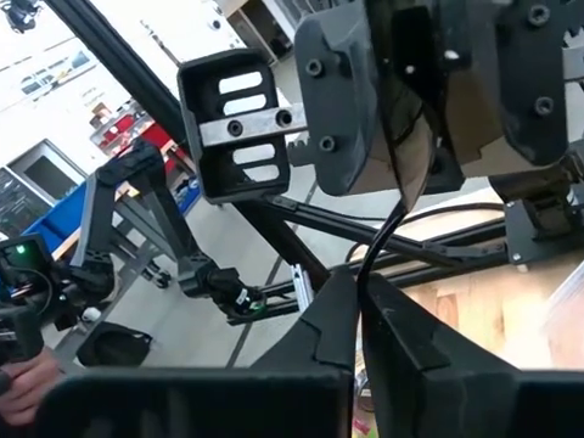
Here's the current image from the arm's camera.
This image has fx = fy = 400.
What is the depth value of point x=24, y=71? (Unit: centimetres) approximately 336.6 centimetres
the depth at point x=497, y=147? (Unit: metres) approximately 0.113 metres
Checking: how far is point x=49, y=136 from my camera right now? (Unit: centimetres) approximately 343.0 centimetres
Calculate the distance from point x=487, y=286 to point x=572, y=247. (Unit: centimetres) approximately 11.4 centimetres
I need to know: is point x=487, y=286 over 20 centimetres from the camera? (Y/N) Y
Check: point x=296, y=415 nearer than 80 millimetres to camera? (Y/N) Y
